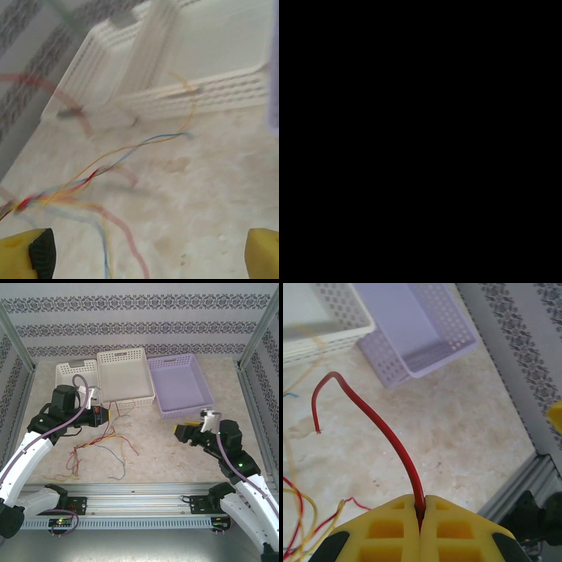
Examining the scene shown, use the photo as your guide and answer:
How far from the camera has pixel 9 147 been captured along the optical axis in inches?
32.30

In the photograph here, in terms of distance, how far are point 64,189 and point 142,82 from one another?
0.832ft

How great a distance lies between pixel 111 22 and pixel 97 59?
100 millimetres

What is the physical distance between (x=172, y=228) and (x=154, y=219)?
0.034 m

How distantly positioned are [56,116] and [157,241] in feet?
1.068

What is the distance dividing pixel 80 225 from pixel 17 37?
23.73 inches

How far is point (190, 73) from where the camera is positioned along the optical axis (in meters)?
0.520

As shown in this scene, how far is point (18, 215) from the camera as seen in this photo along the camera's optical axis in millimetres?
607

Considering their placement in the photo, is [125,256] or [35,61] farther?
[35,61]

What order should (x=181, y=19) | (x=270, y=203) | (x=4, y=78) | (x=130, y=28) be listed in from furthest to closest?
(x=4, y=78)
(x=130, y=28)
(x=181, y=19)
(x=270, y=203)

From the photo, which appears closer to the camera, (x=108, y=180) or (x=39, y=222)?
(x=108, y=180)

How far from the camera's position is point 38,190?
61.6cm

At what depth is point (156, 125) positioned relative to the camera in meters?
0.503

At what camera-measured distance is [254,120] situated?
1.266 feet

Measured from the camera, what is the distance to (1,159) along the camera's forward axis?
31.81 inches

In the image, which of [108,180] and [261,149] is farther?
[108,180]

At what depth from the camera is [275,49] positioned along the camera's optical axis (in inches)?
12.66

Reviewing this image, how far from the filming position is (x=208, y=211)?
13.86 inches

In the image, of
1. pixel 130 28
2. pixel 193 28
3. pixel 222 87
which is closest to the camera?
pixel 222 87

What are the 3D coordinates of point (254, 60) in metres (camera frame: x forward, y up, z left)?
(0.442, 0.124, -0.180)

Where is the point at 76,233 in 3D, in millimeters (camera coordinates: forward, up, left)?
(471, -152, 102)

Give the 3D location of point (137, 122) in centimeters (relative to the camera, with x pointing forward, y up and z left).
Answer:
(53.8, 3.2, 0.2)

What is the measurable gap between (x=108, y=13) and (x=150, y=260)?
705 mm
